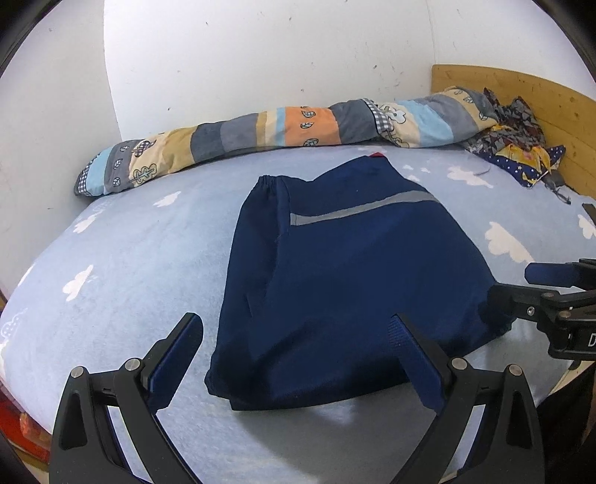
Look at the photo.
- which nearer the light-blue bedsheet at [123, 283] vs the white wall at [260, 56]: the light-blue bedsheet
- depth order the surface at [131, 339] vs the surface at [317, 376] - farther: the surface at [131, 339]
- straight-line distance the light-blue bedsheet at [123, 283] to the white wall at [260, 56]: 1.22 meters
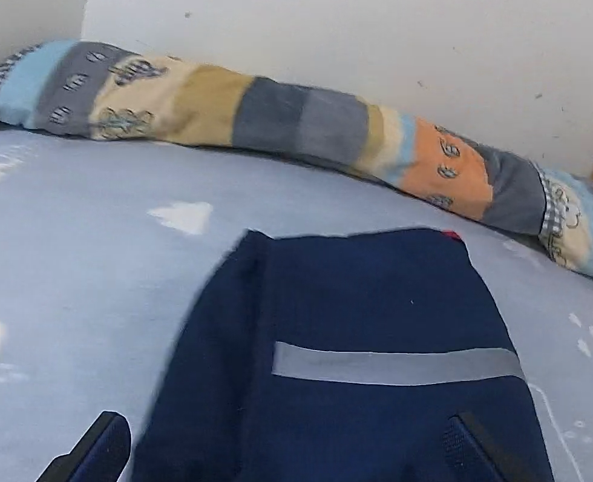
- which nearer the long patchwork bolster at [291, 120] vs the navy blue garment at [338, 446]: the navy blue garment
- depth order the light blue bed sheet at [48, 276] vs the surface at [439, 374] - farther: the light blue bed sheet at [48, 276]
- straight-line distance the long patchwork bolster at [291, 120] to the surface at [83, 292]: 0.46 meters
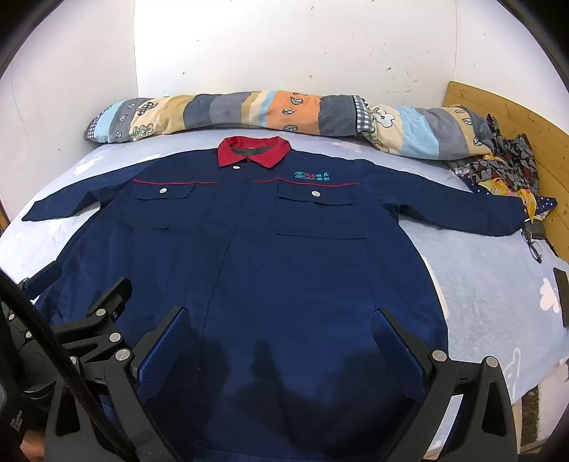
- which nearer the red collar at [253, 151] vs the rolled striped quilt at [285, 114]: the red collar
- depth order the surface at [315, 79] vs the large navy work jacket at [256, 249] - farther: the surface at [315, 79]
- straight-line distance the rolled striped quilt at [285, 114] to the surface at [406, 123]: 0.42 meters
